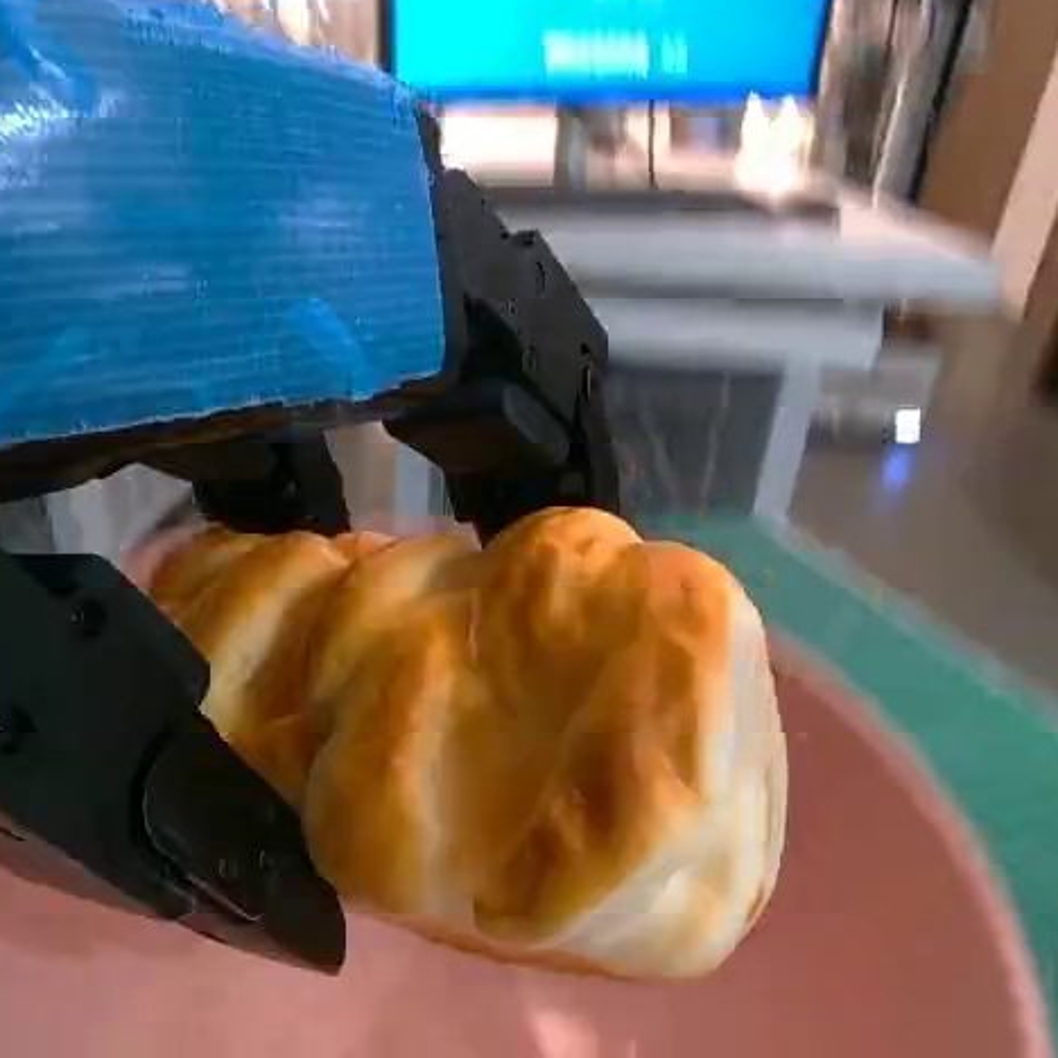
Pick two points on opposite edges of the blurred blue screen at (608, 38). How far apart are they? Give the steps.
Real size ≈ 48.1 cm
Endpoints: (392, 38), (817, 38)
Apparent size = 817 - 392 = 425 px
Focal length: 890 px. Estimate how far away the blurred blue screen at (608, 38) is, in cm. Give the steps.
Depth = focal length * real size / apparent size = 890 * 48.1 / 425 = 100.7 cm
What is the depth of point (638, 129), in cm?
106.9
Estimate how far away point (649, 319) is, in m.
0.922
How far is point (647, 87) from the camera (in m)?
0.996
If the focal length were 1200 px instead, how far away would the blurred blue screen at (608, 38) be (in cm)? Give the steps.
Depth = focal length * real size / apparent size = 1200 * 48.1 / 425 = 135.8 cm
